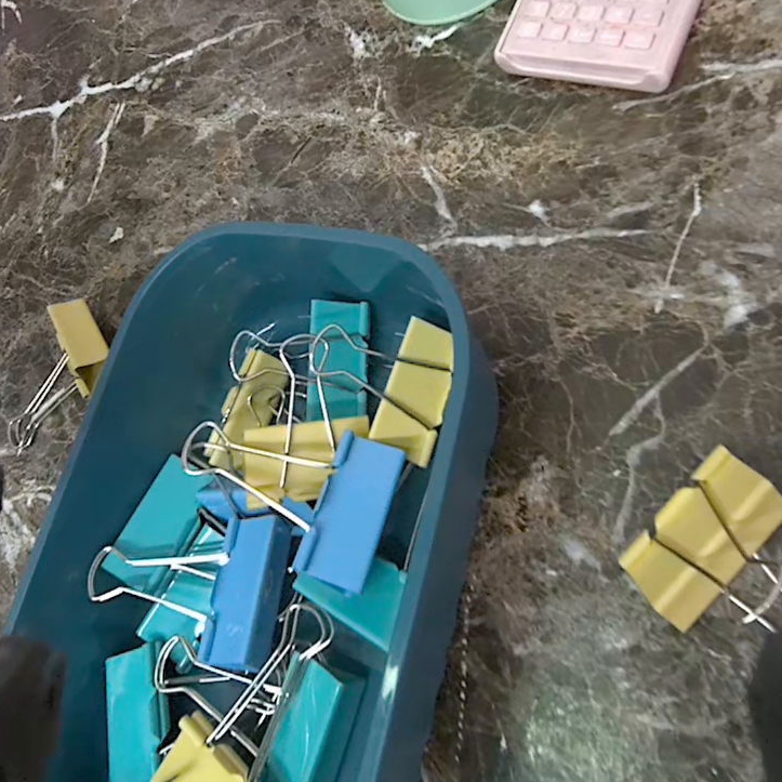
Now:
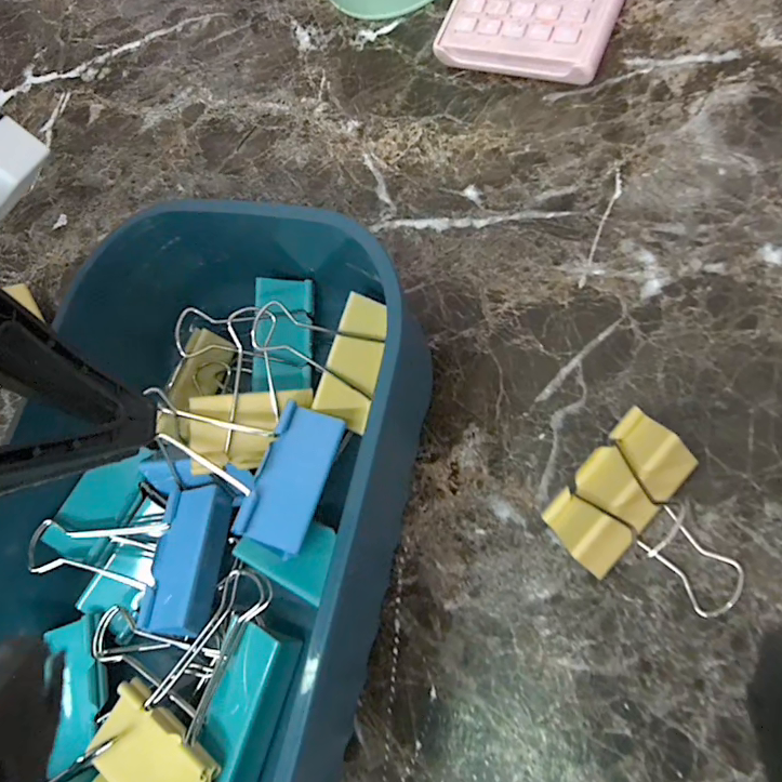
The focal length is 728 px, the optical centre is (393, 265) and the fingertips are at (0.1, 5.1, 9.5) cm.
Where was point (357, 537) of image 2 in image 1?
[426, 578]
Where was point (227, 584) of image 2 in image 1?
[287, 618]
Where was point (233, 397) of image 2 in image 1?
[288, 427]
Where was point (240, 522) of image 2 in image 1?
[301, 558]
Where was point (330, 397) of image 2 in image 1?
[388, 425]
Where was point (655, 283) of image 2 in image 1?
[741, 310]
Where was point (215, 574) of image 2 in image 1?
[276, 608]
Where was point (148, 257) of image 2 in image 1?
[203, 278]
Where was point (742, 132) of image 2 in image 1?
out of view
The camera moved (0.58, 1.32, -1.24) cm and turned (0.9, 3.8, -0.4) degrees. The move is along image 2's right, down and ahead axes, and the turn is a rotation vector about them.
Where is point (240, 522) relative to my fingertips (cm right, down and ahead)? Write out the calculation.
Same point in image 1: (301, 558)
Lens distortion: small
Without the rotation = (301, 558) rotated by (-0.9, -3.8, 0.4) degrees = (249, 574)
Disparity in y = 574 - 522 = 52 px
Pixels from centre = 574 - 265 = 309 px
Depth = (focal length * move down - pixels from centre * move ahead) / disparity = (728 * 1.32 - 309 * (-1.24)) / 52 = (960.96 - (-383.16)) / 52 = 1344.12 / 52 = 25.8 cm
Right of the camera ~ -5.4 cm
Down from the camera ~ 8.5 cm
From the fingertips = (right, down, depth) - fingertips = (-5.4, 8.5, 25.8) - (0.1, 5.1, 9.5) = (-5.5, 3.4, 16.3) cm
Between the fingers? no
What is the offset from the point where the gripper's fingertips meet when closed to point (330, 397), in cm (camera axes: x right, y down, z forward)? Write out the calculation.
Same point in image 1: (388, 425)
Lens distortion: small
Without the rotation = (388, 425) rotated by (-0.9, -3.8, 0.4) degrees = (338, 437)
Disparity in y = 437 - 397 = 40 px
Pixels from centre = 437 - 265 = 172 px
Depth = (focal length * move down - pixels from centre * move ahead) / disparity = (728 * 1.32 - 172 * (-1.24)) / 40 = (960.96 - (-213.28)) / 40 = 1174.24 / 40 = 29.4 cm
Right of the camera ~ -2.5 cm
Down from the camera ~ 4.9 cm
From the fingertips = (right, down, depth) - fingertips = (-2.5, 4.9, 29.4) - (0.1, 5.1, 9.5) = (-2.6, -0.2, 19.9) cm
Between the fingers? no
